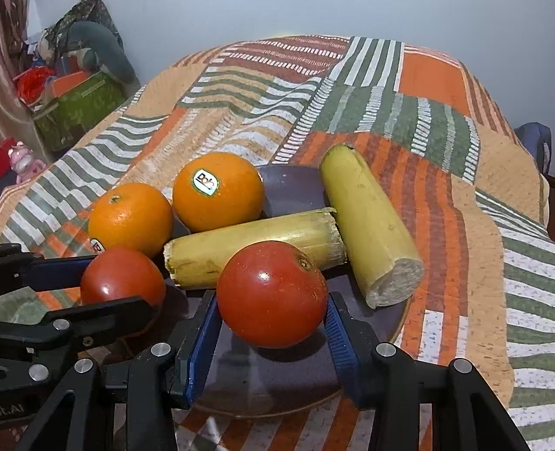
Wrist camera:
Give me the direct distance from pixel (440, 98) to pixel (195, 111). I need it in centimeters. 34.6 cm
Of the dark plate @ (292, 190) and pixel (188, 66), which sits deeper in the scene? pixel (188, 66)
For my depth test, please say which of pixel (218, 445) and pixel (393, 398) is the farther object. pixel (218, 445)
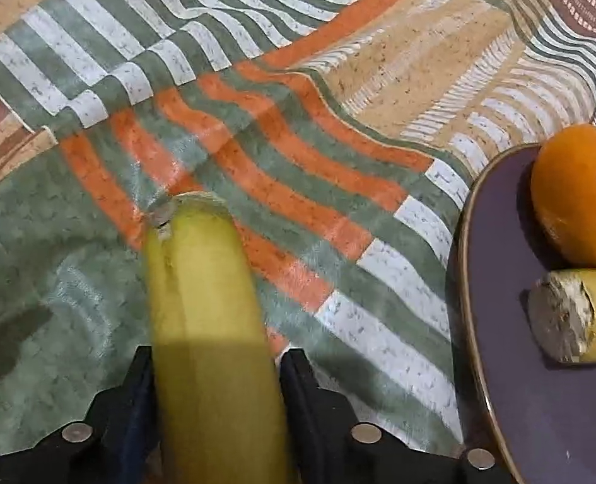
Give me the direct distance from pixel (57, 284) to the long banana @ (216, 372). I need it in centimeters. 7.1 cm
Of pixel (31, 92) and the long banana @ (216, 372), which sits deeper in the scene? pixel (31, 92)
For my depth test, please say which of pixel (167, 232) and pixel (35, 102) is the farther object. pixel (35, 102)
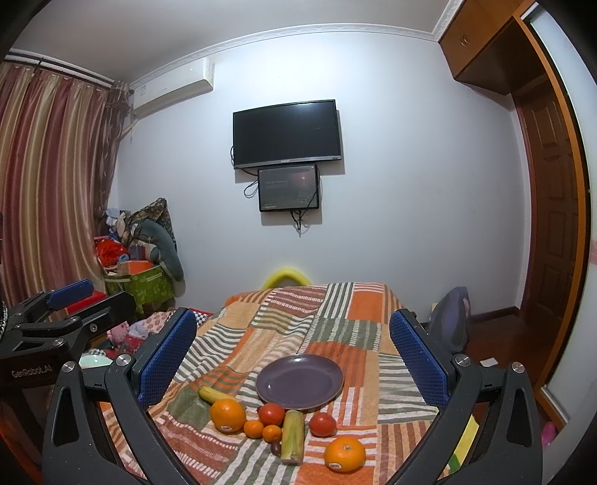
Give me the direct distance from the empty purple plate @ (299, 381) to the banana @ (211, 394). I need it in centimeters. 19.7 cm
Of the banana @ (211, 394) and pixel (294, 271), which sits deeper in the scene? pixel (294, 271)
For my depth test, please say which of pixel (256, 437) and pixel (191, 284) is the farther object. pixel (191, 284)
